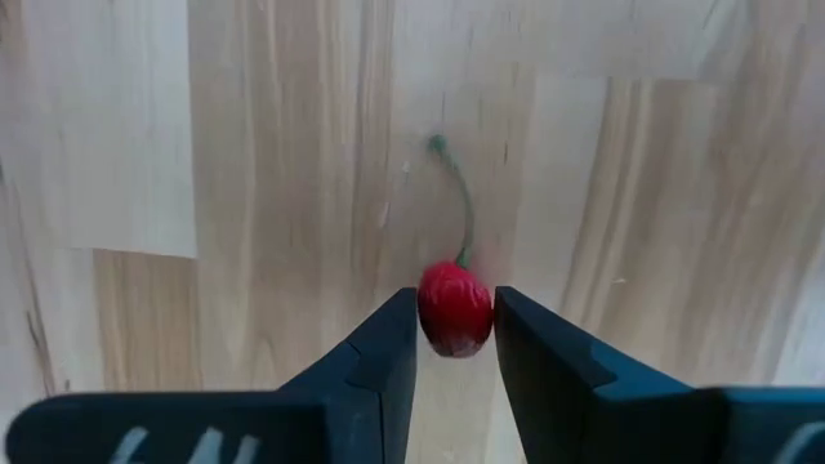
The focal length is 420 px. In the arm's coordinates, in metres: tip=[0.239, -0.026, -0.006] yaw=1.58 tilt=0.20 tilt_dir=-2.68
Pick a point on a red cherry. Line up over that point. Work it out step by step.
Red cherry: at (454, 309)
Going straight down, the gripper lands at: (458, 304)
Gap right in the picture ~ -0.001 m
Gap up in the picture ~ 0.001 m
Picture right, in the arm's axes = (cos(yaw), sin(yaw)) = (cos(1.58), sin(1.58)) = (-0.009, 1.000)
Picture up, in the arm's axes = (-sin(yaw), cos(yaw)) = (-1.000, -0.009)
Move = gap right * picture right + gap up * picture up = -0.001 * (-0.009, 1.000) + 0.001 * (-1.000, -0.009) = (-0.001, -0.001) m
New position = tip + move = (0.239, -0.026) + (-0.001, -0.001) = (0.238, -0.027) m
Length of the move = sqrt((-0.001)**2 + (-0.001)**2) = 0.001 m
Lined up already (within 0.02 m)? 0.001 < 0.02, so yes
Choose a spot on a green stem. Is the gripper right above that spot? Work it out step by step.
Green stem: at (468, 223)
Going straight down, the gripper lands at: (458, 304)
Gap right in the picture ~ 0.002 m
Gap up in the picture ~ 0.019 m
Picture right, in the arm's axes = (cos(yaw), sin(yaw)) = (cos(1.58), sin(1.58)) = (-0.009, 1.000)
Picture up, in the arm's axes = (-sin(yaw), cos(yaw)) = (-1.000, -0.009)
Move = gap right * picture right + gap up * picture up = 0.002 * (-0.009, 1.000) + 0.019 * (-1.000, -0.009) = (-0.019, 0.002) m
New position = tip + move = (0.239, -0.026) + (-0.019, 0.002) = (0.220, -0.024) m
Length of the move = sqrt((-0.019)**2 + 0.002**2) = 0.019 m
Lined up (within 0.02 m)? 0.019 < 0.02, so yes
